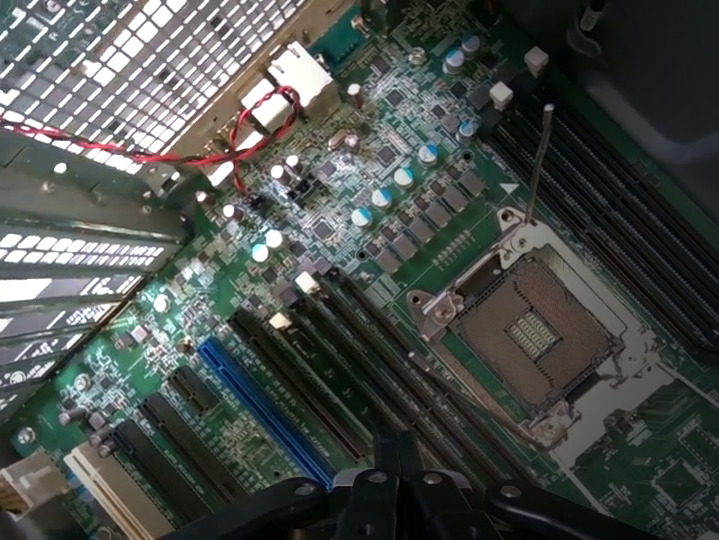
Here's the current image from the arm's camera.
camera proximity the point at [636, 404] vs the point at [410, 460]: the point at [410, 460]
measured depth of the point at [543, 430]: 19.5 centimetres
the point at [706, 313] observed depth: 19.0 centimetres
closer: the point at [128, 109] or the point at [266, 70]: the point at [128, 109]
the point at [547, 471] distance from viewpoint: 20.1 centimetres
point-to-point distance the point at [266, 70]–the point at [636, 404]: 20.8 centimetres
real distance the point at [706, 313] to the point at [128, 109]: 24.4 centimetres
